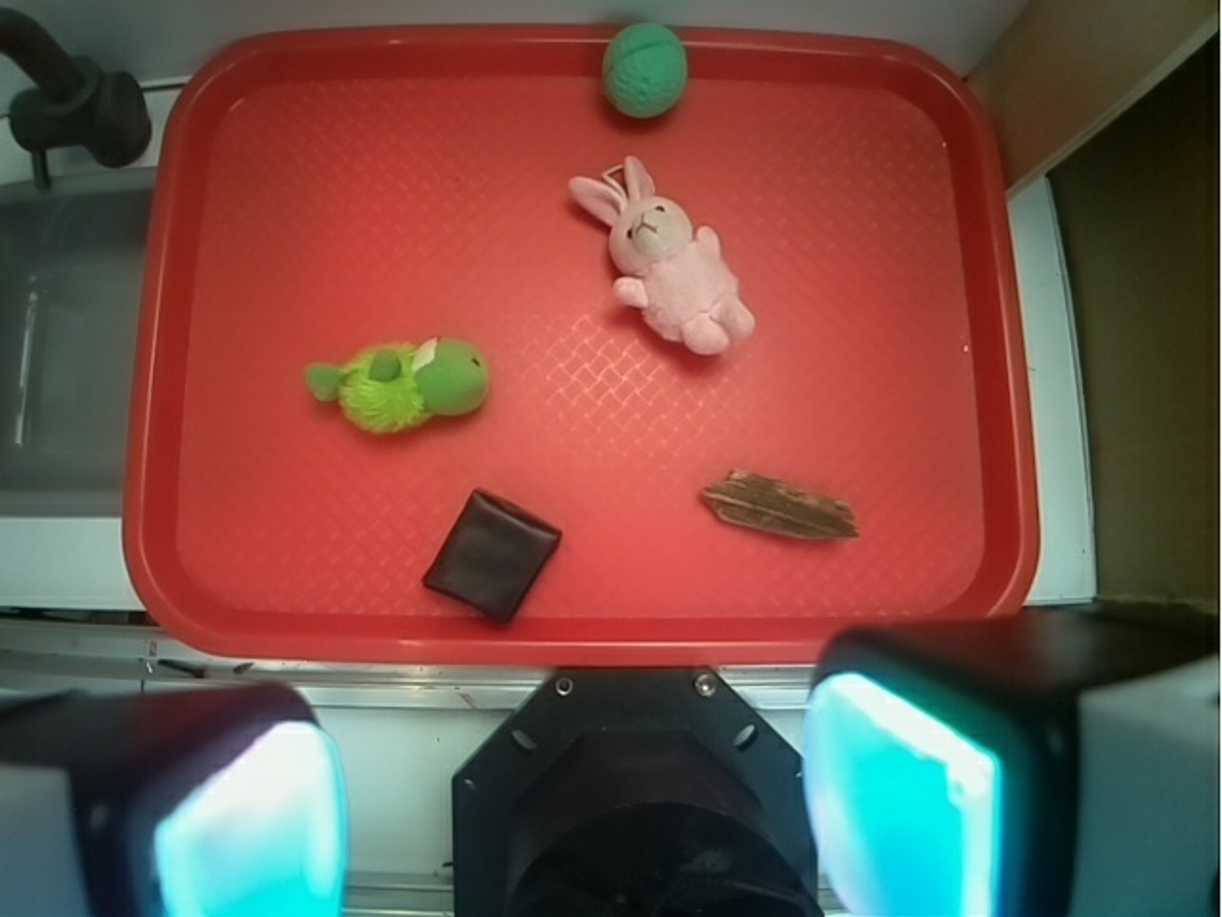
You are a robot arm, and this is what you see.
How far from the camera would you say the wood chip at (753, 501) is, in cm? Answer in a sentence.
Measured from the camera, the wood chip at (753, 501) is 27.5 centimetres away.

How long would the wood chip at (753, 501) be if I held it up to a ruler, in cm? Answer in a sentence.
The estimated length of the wood chip at (753, 501) is 6.6 centimetres.

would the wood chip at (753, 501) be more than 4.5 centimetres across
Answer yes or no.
No.

